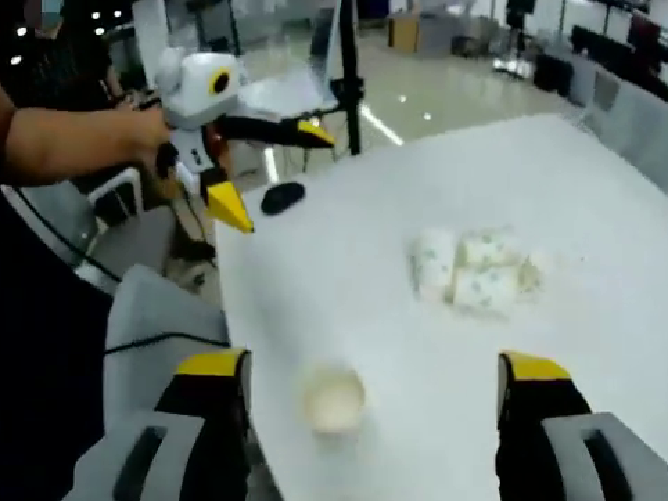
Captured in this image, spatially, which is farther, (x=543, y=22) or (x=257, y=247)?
(x=543, y=22)

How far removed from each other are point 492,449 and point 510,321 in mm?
188

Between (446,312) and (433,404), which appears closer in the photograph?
(433,404)

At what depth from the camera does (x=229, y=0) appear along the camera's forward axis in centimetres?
368.2

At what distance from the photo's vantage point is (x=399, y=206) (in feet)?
1.801

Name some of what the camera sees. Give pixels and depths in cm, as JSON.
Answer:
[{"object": "floor", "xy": [426, 97], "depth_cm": 291.5}]

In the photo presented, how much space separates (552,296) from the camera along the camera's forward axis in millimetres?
367

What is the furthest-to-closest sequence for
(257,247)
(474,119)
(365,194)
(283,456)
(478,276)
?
(474,119), (365,194), (257,247), (478,276), (283,456)

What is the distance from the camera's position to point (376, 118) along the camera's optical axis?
2630 millimetres

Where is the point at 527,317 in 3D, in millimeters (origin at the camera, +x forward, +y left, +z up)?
(357, -280, -107)

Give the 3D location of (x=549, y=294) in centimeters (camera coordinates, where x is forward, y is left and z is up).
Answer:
(37.3, -33.9, -7.8)

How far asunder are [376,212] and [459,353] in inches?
11.97

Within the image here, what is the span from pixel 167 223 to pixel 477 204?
1112 millimetres

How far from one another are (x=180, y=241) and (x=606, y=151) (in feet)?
6.317

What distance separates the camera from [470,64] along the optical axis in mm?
3835

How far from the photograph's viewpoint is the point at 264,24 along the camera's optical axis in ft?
14.001

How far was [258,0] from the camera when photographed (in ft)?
12.716

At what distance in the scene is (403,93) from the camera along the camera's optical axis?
303.1 cm
